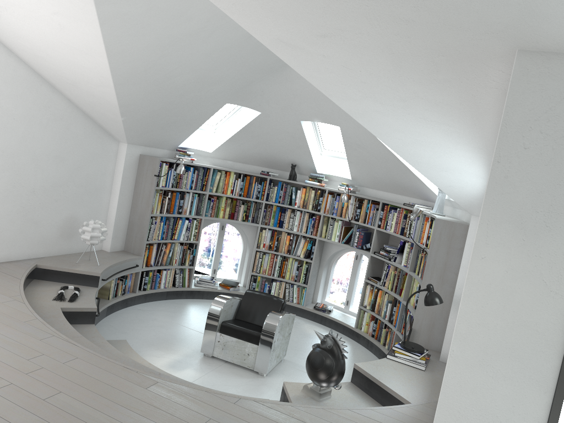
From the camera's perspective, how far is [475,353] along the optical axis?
261 cm

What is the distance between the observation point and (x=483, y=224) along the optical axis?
102 inches

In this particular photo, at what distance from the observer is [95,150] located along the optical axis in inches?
242

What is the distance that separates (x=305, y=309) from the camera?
757 centimetres

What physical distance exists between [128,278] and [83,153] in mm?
1793

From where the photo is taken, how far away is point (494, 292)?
8.46 ft

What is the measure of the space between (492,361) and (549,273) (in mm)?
551

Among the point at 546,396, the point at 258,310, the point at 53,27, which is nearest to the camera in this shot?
the point at 546,396

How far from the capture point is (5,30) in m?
4.51

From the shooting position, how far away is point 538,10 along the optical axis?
2.28m

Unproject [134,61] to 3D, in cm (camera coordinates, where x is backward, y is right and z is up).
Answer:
(-452, -137, 125)

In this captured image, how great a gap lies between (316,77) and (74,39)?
2219 millimetres

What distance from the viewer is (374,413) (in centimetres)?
350

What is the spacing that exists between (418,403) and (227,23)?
141 inches

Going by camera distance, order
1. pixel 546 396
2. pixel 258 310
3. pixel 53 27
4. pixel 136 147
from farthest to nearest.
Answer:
1. pixel 136 147
2. pixel 258 310
3. pixel 53 27
4. pixel 546 396

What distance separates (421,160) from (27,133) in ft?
13.4

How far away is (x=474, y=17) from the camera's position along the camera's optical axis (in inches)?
96.3

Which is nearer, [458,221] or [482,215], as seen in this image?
[482,215]

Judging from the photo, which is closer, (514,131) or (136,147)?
(514,131)

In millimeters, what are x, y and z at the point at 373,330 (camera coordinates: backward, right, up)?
(-6757, 1262, -1845)

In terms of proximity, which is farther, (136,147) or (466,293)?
(136,147)

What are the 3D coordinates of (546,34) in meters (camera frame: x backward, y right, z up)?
(-2.39, 1.30, 0.79)

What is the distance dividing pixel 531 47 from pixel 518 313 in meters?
1.37
